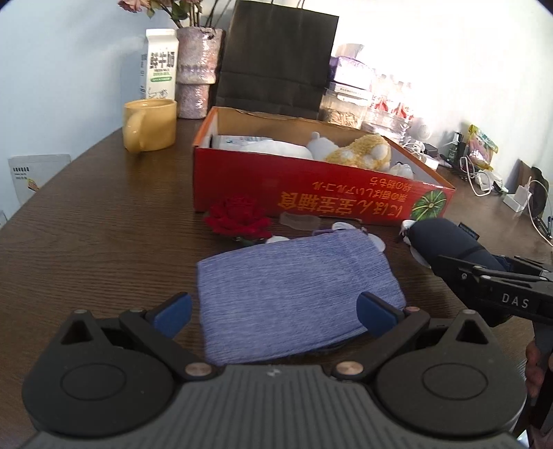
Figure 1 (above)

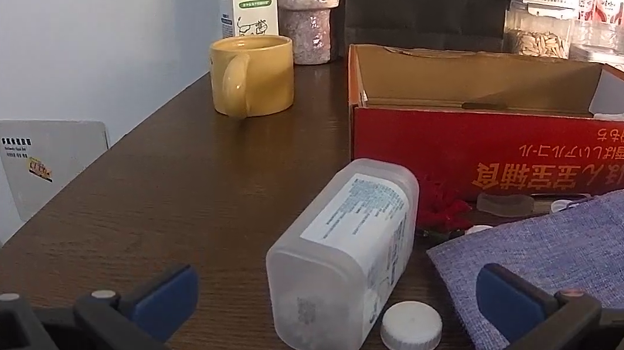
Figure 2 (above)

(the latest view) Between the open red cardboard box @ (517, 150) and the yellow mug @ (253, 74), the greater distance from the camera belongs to the yellow mug.
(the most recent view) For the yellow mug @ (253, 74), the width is 3.7 inches.
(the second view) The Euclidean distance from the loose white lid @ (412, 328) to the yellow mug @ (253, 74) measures 13.0 inches.
